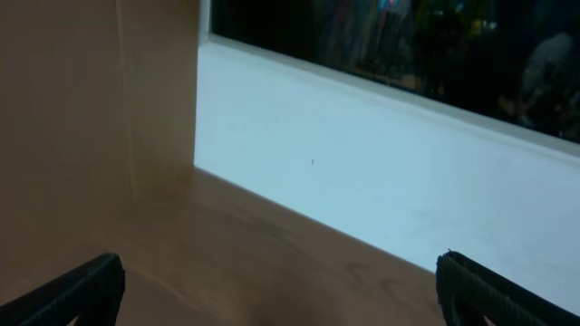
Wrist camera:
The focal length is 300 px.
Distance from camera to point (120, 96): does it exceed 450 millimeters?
Yes.
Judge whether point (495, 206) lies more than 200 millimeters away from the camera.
Yes.
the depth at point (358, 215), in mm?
About 733 millimeters.
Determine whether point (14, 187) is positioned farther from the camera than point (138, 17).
No.
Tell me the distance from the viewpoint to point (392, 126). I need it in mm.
About 613 millimeters.
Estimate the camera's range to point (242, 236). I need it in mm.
About 699 millimeters.
